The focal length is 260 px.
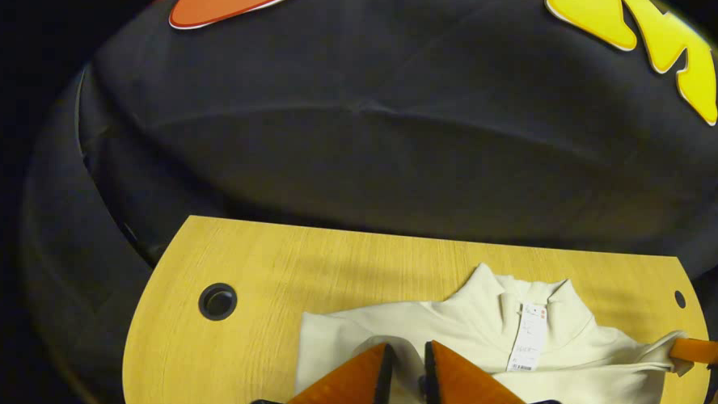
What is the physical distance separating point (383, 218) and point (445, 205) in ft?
0.26

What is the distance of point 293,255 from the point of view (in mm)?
288

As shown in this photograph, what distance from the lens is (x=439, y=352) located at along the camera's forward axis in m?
0.11

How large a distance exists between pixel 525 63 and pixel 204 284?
414 mm

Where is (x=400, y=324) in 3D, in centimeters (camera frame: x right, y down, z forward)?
(3.3, 12.1, 20.1)

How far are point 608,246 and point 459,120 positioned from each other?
0.36m

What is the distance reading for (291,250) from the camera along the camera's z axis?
0.967 feet

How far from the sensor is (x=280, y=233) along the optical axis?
12.51 inches

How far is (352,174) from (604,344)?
0.37 meters

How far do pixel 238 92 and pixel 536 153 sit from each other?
0.32m

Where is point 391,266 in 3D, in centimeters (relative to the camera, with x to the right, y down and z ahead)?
(3.5, 8.0, 27.5)

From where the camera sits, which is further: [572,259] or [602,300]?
[572,259]

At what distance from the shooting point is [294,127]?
0.26 metres

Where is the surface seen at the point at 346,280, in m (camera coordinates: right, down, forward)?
(-0.015, 0.093, 0.260)

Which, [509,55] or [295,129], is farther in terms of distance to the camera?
[295,129]

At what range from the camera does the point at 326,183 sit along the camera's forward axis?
297 millimetres

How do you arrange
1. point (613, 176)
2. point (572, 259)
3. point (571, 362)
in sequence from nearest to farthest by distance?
point (571, 362) < point (613, 176) < point (572, 259)

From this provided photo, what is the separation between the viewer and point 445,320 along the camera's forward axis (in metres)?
0.21

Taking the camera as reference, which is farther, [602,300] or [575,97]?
[602,300]

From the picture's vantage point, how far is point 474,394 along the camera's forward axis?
66 millimetres

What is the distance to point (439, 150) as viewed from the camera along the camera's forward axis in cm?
24.6

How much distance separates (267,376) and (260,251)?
0.531 ft

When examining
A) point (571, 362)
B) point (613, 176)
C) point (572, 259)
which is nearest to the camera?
point (571, 362)
